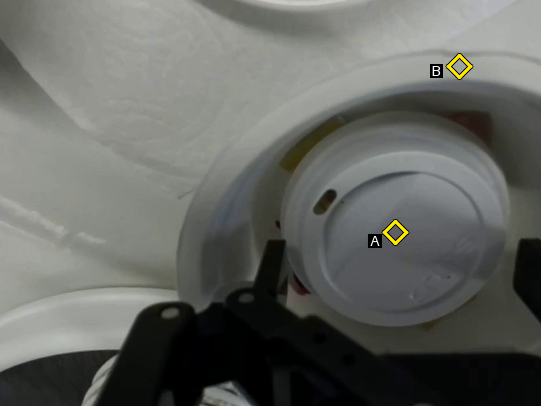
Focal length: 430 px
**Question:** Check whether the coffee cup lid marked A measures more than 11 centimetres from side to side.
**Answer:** no

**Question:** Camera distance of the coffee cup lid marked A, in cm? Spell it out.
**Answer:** sixteen centimetres

